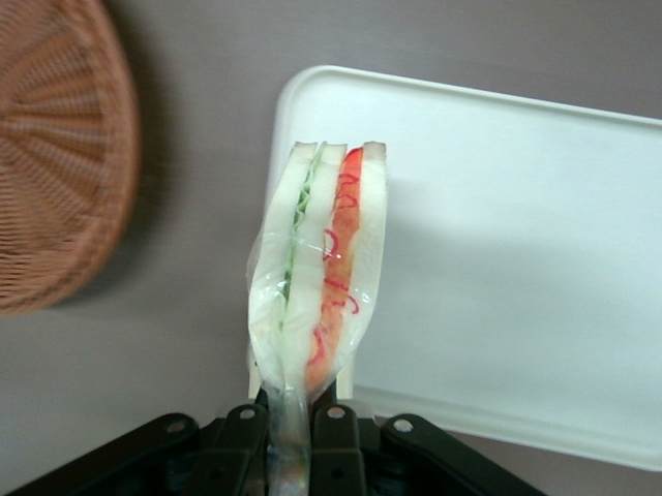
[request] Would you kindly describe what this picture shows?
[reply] A black gripper holds a sandwich in clear wrapping above a grey surface, with a pale rectangular tray on the right and part of a round brown wicker item on the left.
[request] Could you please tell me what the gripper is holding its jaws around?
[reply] A plastic-wrapped sandwich is between the gripper's jaws.
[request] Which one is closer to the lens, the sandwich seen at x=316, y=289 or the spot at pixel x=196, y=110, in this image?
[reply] the sandwich seen at x=316, y=289
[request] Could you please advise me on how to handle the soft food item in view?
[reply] Please hold it gently by the wrapping so that the bread and filling aren't squashed.
